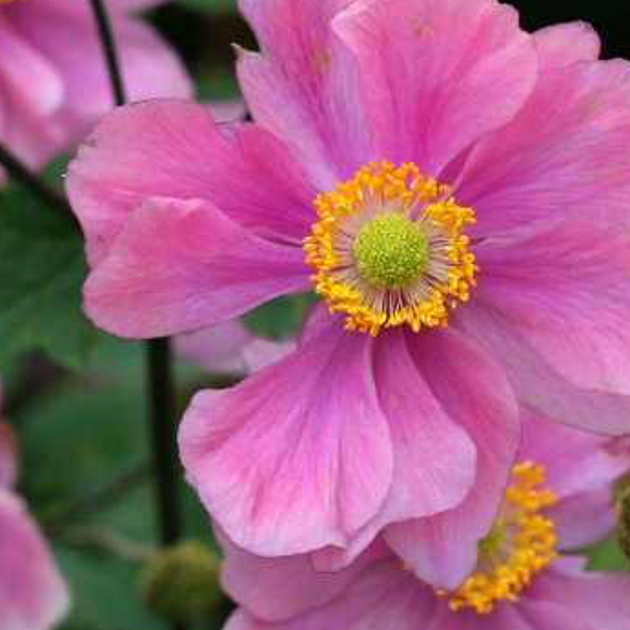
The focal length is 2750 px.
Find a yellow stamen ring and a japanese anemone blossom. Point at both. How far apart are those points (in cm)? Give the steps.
Yellow stamen ring: pixel (390, 250), depth ≈ 31.4 cm
Japanese anemone blossom: pixel (401, 254), depth ≈ 31.4 cm
Offset across the image ≈ 0.1 cm
Depth offset = 31.4 - 31.4 = 0.0 cm
Total distance = √(offset across the image² + depth offset²) = √(0.1² + 0.0²) = 0.1 cm
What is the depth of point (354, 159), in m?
0.32
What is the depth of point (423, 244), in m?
0.32
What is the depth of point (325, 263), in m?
0.32
